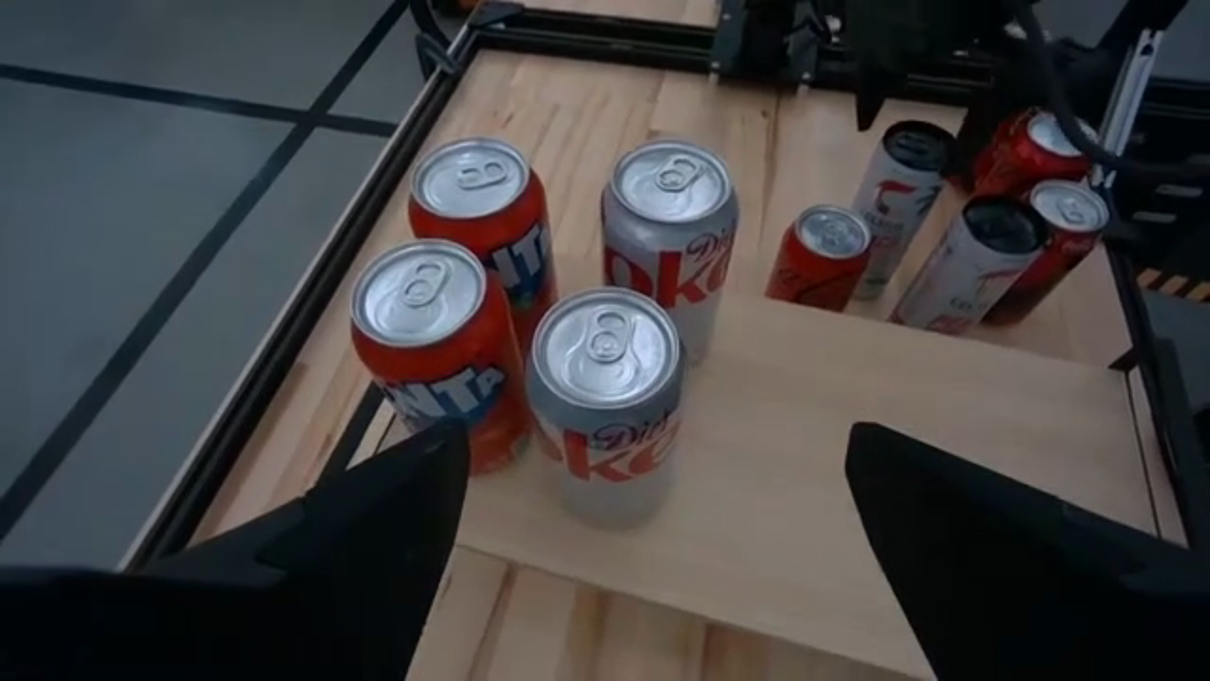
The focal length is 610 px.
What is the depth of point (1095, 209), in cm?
45.8
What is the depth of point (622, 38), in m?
0.786
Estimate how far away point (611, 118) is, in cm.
71.2
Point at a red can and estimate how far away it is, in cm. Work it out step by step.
Pixel: (821, 263)
Edges: (781, 244), (863, 272)
Size in pixels = sqrt((863 - 781)^2 + (272 - 244)^2) = 87 px
Physical size: about 6.3 cm
Depth = focal length * physical size / size in pixels = 610 * 6.3 / 87 = 44.2 cm
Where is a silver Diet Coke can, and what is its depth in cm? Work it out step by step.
Pixel: (900, 186)
Edges: (855, 290), (928, 124)
Size in pixels = sqrt((928 - 855)^2 + (290 - 124)^2) = 181 px
Physical size: about 13.8 cm
Depth = focal length * physical size / size in pixels = 610 * 13.8 / 181 = 46.5 cm
